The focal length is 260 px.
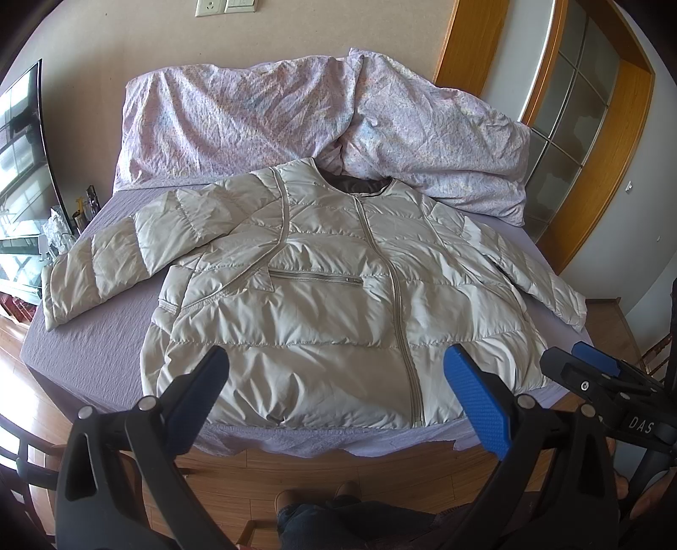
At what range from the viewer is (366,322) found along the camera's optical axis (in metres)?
0.294

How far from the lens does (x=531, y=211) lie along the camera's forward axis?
4.027ft

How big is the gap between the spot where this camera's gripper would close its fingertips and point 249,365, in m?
0.124

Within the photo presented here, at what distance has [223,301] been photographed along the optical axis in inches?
10.26

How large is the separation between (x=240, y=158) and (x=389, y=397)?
0.533 meters

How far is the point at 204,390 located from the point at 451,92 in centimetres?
73.2

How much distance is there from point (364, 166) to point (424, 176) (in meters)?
0.160

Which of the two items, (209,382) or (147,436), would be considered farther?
(209,382)

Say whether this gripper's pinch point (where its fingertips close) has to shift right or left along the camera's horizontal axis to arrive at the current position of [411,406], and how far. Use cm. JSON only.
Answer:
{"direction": "right", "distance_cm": 7.8}

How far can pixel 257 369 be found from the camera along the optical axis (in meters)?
0.212

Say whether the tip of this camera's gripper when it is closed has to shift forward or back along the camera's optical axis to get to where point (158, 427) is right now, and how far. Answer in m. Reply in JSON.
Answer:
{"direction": "back", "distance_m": 0.077}

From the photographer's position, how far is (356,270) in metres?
0.342

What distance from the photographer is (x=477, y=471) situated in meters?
0.781

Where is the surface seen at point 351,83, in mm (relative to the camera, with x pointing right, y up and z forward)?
(35, 436, 475)

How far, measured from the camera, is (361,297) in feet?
1.039

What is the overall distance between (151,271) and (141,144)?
382 mm

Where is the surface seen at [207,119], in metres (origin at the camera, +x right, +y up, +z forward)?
(-0.278, 0.335, 0.438)

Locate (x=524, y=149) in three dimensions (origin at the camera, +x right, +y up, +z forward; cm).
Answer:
(59.5, 39.9, 58.9)

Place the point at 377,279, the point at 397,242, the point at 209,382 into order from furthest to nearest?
the point at 397,242 → the point at 377,279 → the point at 209,382

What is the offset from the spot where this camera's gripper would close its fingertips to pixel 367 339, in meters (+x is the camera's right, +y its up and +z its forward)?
(0.034, -0.036, 0.148)

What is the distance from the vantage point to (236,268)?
0.297m

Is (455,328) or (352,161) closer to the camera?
(455,328)

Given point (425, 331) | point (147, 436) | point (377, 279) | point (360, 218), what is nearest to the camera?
point (147, 436)

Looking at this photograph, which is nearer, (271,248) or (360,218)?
(271,248)

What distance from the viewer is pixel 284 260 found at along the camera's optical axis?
31.9 centimetres

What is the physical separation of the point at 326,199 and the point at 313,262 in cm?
20.2

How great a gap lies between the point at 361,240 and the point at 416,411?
271 millimetres
